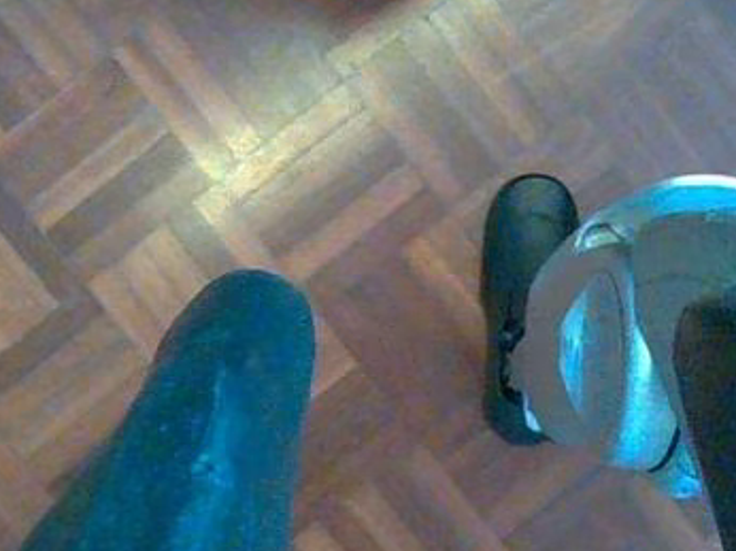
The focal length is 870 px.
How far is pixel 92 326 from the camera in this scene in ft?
2.187

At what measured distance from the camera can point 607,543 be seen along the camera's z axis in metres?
0.647

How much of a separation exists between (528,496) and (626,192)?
0.244 m

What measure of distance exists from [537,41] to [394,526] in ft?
1.261

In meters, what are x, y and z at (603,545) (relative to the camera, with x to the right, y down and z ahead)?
(0.181, 0.210, 0.647)

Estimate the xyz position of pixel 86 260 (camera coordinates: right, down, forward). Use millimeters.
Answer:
(-213, -11, 665)

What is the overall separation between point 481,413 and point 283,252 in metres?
0.194

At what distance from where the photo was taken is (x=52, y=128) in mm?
662

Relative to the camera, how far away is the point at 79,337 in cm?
66.8

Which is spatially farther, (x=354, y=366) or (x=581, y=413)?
(x=354, y=366)

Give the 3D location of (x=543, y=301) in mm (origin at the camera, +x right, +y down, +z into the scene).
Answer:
(83, 12, 398)

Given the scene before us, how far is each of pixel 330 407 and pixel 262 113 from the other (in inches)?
8.98

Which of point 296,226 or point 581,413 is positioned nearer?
point 581,413

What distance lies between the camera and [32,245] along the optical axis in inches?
26.26

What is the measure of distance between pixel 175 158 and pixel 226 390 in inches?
23.94

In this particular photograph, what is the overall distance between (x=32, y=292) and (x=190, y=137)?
16.9 centimetres

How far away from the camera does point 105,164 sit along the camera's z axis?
66.0cm

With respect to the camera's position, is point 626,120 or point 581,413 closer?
point 581,413

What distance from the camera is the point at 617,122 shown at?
0.629 metres

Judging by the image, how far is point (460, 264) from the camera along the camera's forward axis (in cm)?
64.4

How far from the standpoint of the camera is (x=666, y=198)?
317 millimetres
